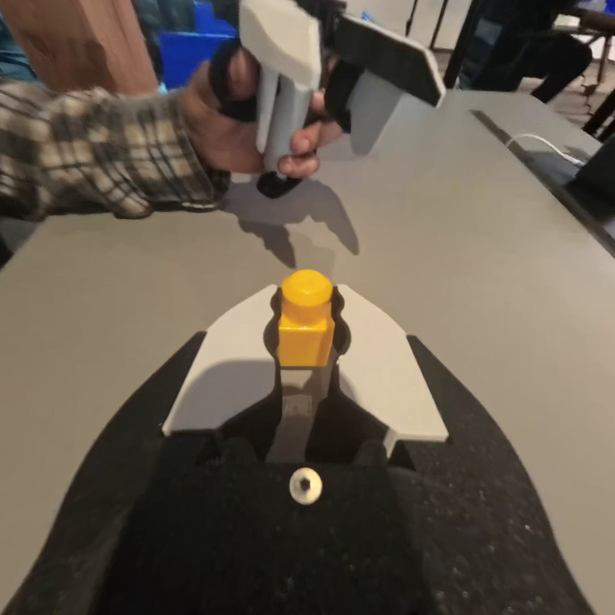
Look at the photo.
<question>Is the point at [467, 330] farther from the camera than the yellow block at [304, 336]?</question>
<answer>yep</answer>
<question>For this image, is the point at [413, 370] less than 60mm away from the camera?</question>
<answer>nope</answer>
<question>what is the distance from camera to the point at [312, 323] minus the distance to the point at [139, 430]</question>
<answer>77mm</answer>
<question>Figure out whether the point at [395, 165] or the point at [523, 252] is nearer the camera.</question>
<answer>the point at [523, 252]</answer>
<question>What is the distance between the yellow block at [304, 336] and the point at [395, 165], measured point to point?</question>
<answer>325mm</answer>
<question>How far into the scene is the point at [274, 236], counting from the camera?</question>
<answer>261mm</answer>
<question>Checking: how far is the point at [274, 236] from the point at [312, 323]?</question>
<answer>151mm</answer>
